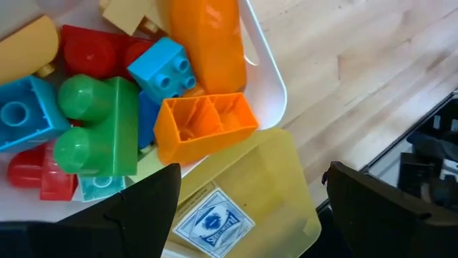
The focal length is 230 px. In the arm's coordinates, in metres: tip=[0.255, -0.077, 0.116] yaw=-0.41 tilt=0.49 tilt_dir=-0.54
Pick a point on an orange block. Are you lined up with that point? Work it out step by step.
Orange block: pixel (204, 122)
Where the gripper would land: (202, 125)
Offset right in the image ~ 0.003 m
Offset up in the image ~ 0.000 m
Image right, in the arm's axes = (cos(yaw), sin(yaw)) = (cos(-0.41), sin(-0.41)) = (0.917, -0.399)
Image up, in the arm's axes = (-sin(yaw), cos(yaw)) = (0.399, 0.917)
Move = offset right * image right + offset up * image up = 0.003 * (0.917, -0.399) + 0.000 * (0.399, 0.917) = (0.003, -0.001) m
Goal = tip + move = (0.255, -0.077) + (0.003, -0.001) = (0.258, -0.078) m
Distance to move = sqrt(0.003**2 + (-0.001)**2) = 0.003 m
Lined up (within 0.02 m)? 0.003 < 0.02, so yes
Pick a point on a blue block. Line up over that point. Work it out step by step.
Blue block: pixel (33, 122)
Where the gripper would land: (202, 125)
Offset right in the image ~ -0.092 m
Offset up in the image ~ 0.017 m
Image right, in the arm's axes = (cos(yaw), sin(yaw)) = (cos(-0.41), sin(-0.41)) = (0.917, -0.399)
Image up, in the arm's axes = (-sin(yaw), cos(yaw)) = (0.399, 0.917)
Move = offset right * image right + offset up * image up = -0.092 * (0.917, -0.399) + 0.017 * (0.399, 0.917) = (-0.078, 0.052) m
Goal = tip + move = (0.255, -0.077) + (-0.078, 0.052) = (0.177, -0.025) m
Distance to move = sqrt((-0.078)**2 + 0.052**2) = 0.094 m
Lined up already (within 0.02 m)? 0.094 >= 0.02, so no
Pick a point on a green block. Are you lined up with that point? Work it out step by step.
Green block: pixel (96, 147)
Where the gripper would land: (202, 125)
Offset right in the image ~ -0.066 m
Offset up in the image ~ 0.000 m
Image right, in the arm's axes = (cos(yaw), sin(yaw)) = (cos(-0.41), sin(-0.41)) = (0.917, -0.399)
Image up, in the arm's axes = (-sin(yaw), cos(yaw)) = (0.399, 0.917)
Move = offset right * image right + offset up * image up = -0.066 * (0.917, -0.399) + 0.000 * (0.399, 0.917) = (-0.061, 0.026) m
Goal = tip + move = (0.255, -0.077) + (-0.061, 0.026) = (0.194, -0.051) m
Distance to move = sqrt((-0.061)**2 + 0.026**2) = 0.066 m
Lined up (within 0.02 m)? 0.066 >= 0.02, so no
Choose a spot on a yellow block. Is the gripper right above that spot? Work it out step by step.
Yellow block: pixel (29, 49)
Where the gripper would land: (202, 125)
Offset right in the image ~ -0.088 m
Offset up in the image ~ 0.052 m
Image right, in the arm's axes = (cos(yaw), sin(yaw)) = (cos(-0.41), sin(-0.41)) = (0.917, -0.399)
Image up, in the arm's axes = (-sin(yaw), cos(yaw)) = (0.399, 0.917)
Move = offset right * image right + offset up * image up = -0.088 * (0.917, -0.399) + 0.052 * (0.399, 0.917) = (-0.060, 0.083) m
Goal = tip + move = (0.255, -0.077) + (-0.060, 0.083) = (0.195, 0.006) m
Distance to move = sqrt((-0.060)**2 + 0.083**2) = 0.102 m
Lined up (within 0.02 m)? 0.102 >= 0.02, so no
